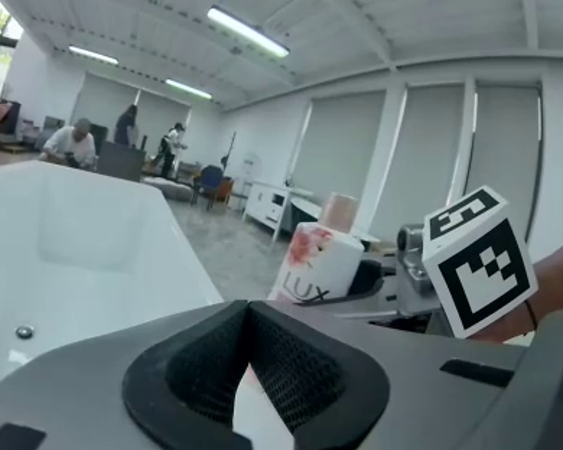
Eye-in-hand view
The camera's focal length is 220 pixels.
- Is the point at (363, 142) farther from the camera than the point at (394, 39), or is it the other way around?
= point at (363, 142)
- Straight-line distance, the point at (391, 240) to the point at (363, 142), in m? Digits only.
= 1.38
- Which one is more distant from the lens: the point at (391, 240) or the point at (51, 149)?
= point at (391, 240)
